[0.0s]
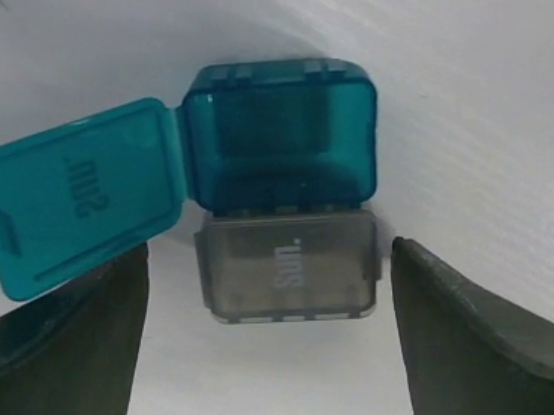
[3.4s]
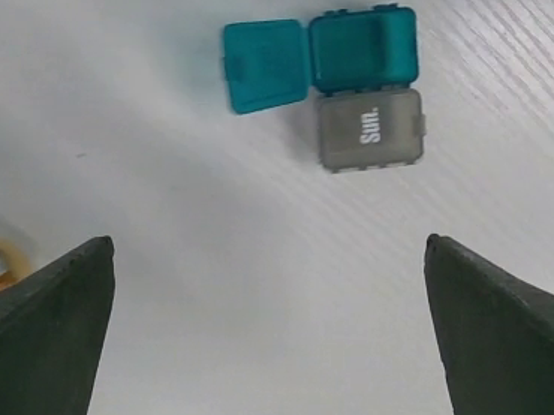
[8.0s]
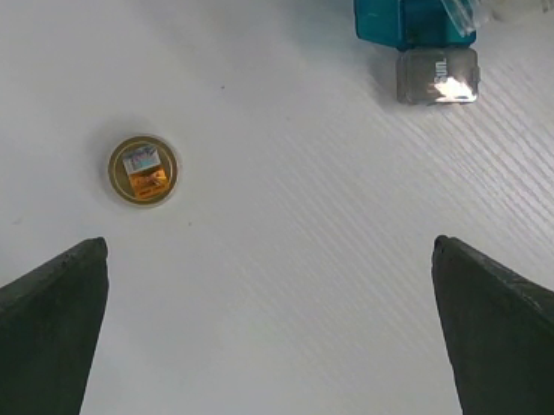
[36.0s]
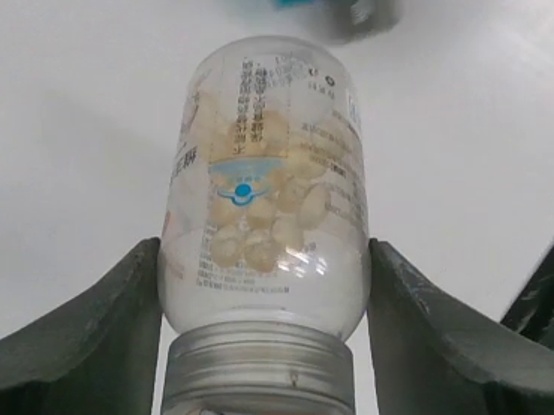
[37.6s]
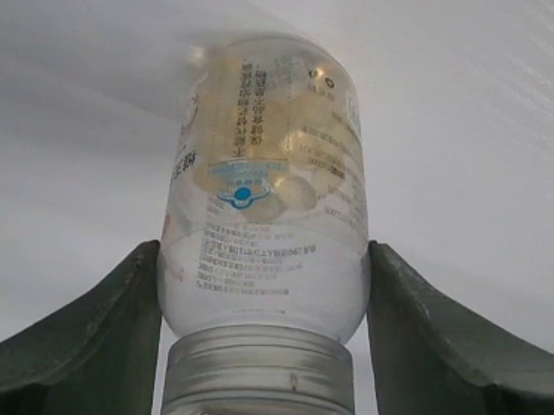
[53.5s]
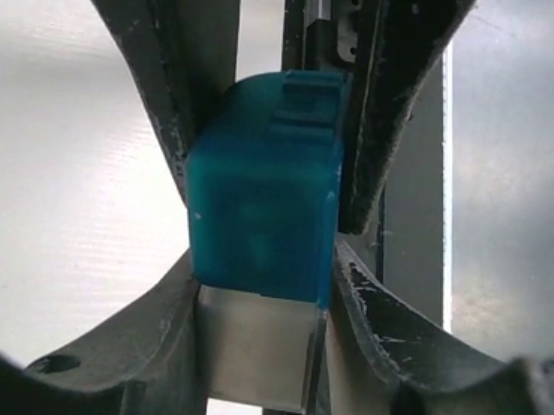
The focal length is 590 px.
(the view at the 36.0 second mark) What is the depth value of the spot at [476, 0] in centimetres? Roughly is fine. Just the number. 36
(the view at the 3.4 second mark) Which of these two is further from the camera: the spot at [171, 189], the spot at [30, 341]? spot at [171, 189]
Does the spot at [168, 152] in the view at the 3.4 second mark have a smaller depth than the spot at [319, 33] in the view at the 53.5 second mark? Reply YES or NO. YES
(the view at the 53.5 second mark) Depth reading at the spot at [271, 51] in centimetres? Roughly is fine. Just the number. 42
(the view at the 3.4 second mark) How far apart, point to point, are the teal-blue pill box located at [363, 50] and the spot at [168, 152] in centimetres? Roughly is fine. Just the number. 9
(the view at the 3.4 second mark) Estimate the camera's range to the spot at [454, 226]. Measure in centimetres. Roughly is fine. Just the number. 25
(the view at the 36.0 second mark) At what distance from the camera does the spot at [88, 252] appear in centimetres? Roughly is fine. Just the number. 39
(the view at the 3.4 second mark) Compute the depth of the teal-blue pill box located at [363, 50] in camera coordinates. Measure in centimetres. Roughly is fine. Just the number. 21
